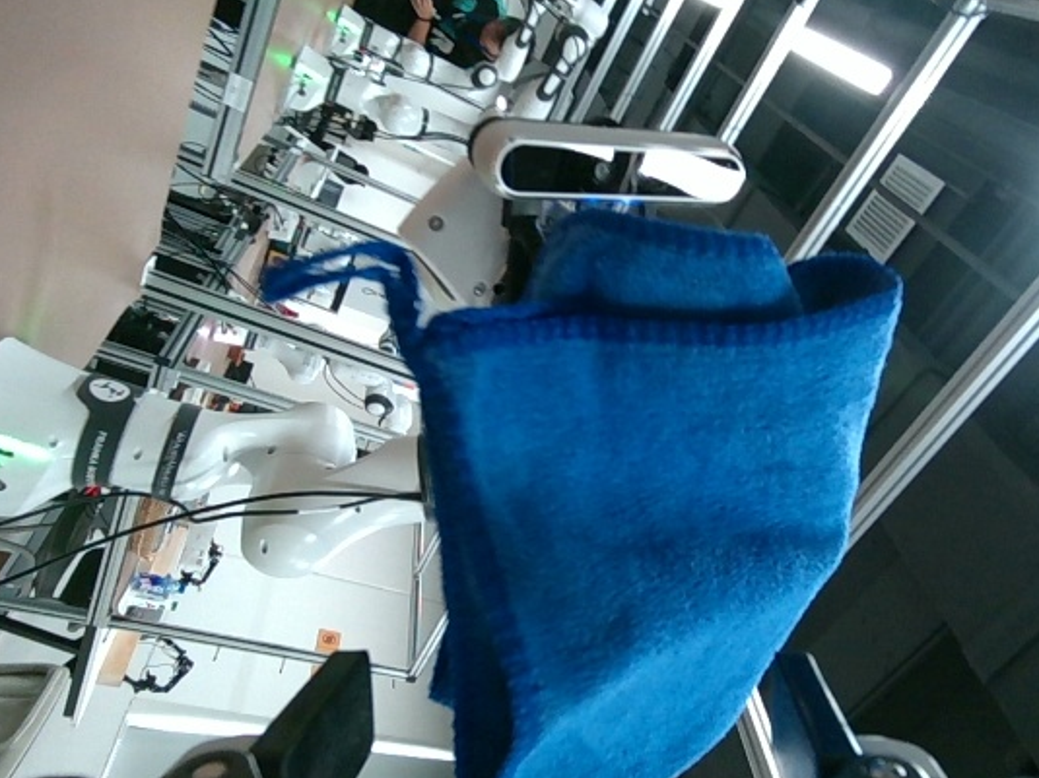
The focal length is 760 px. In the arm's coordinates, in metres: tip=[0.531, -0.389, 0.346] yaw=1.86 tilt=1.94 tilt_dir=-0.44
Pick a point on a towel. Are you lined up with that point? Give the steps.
Towel: pixel (645, 429)
Spot straight below the gripper: (572, 703)
Gap right in the picture ~ 0.036 m
Gap up in the picture ~ -0.049 m, ignoring height (the point only appears above the landing spot because of the viewpoint)
Picture right, in the arm's axes = (cos(yaw), sin(yaw)) = (cos(1.86), sin(1.86)) = (-0.285, 0.958)
Picture up, in the arm's axes = (-sin(yaw), cos(yaw)) = (-0.958, -0.285)
Move = gap right * picture right + gap up * picture up = 0.036 * (-0.285, 0.958) + (-0.049) * (-0.958, -0.285) = (0.037, 0.048) m
Goal = tip + move = (0.531, -0.389) + (0.037, 0.048) = (0.568, -0.341) m
Distance to move = sqrt(0.037**2 + 0.048**2) = 0.061 m
Lined up (within 0.02 m)? 0.061 >= 0.02, so no
